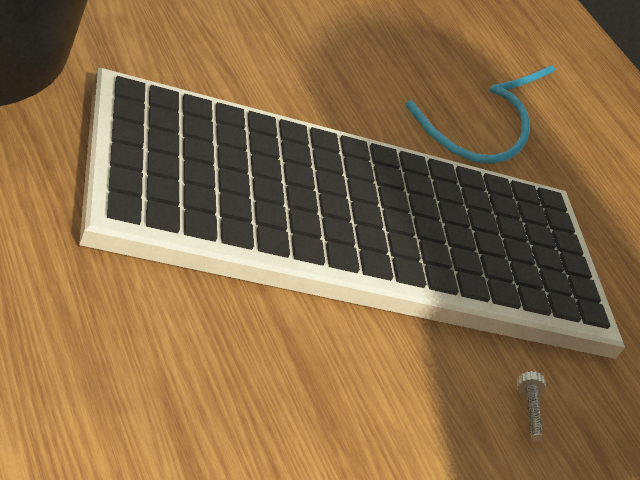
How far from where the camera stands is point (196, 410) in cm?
48.9

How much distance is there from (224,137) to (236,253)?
86 mm

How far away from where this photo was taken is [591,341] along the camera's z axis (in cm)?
61.5

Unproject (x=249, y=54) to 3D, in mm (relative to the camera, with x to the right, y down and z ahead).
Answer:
(-44, -117, 709)

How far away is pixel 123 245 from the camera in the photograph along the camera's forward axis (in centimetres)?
53.3

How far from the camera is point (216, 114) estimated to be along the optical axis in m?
0.62

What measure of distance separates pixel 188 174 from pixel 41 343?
0.429 feet

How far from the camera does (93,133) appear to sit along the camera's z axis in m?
0.57

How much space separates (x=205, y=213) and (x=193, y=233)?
0.055 ft

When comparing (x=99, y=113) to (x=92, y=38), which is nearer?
(x=99, y=113)

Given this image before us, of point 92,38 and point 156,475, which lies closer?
point 156,475

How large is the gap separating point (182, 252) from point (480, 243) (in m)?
0.18

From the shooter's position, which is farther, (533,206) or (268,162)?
(533,206)

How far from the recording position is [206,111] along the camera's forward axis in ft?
2.03

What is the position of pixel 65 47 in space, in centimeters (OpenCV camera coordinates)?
(-13.5, -10.2, 60.0)

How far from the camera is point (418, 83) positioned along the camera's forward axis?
2.510 ft

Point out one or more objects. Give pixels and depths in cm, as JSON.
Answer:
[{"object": "bolt", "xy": [531, 391], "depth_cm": 56.9}]

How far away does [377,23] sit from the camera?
2.635ft
